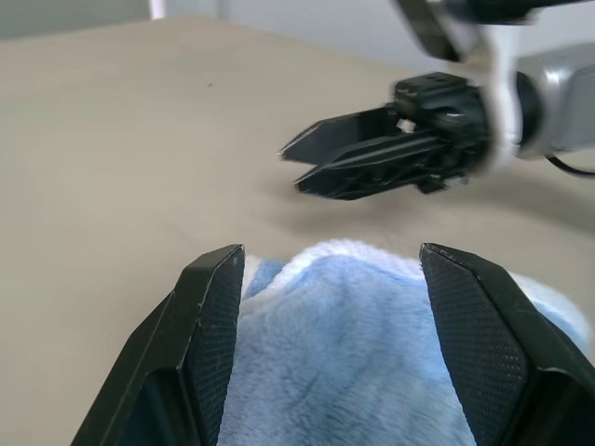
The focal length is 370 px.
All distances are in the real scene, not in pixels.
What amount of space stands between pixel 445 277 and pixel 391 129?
0.477 ft

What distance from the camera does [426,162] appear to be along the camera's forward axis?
0.600 ft

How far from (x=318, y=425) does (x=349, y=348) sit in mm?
31

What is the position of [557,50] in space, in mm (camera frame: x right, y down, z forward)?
(145, -96, 202)

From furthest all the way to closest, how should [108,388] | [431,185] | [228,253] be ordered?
[431,185]
[228,253]
[108,388]

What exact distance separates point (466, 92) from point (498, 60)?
0.019 meters

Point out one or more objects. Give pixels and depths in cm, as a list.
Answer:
- towel (345, 344): 14.4 cm

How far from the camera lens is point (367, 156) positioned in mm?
173

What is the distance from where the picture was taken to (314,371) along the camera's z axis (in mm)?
133

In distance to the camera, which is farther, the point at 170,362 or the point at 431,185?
the point at 431,185

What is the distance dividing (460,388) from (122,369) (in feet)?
0.225

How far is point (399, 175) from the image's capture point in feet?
0.595

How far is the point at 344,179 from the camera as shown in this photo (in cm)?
17.5

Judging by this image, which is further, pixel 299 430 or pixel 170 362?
pixel 299 430

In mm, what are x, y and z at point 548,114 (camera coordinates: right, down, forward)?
(139, -60, 199)

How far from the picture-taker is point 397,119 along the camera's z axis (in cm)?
21.0

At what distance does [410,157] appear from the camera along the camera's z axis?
17.7 centimetres

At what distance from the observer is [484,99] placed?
0.178 m
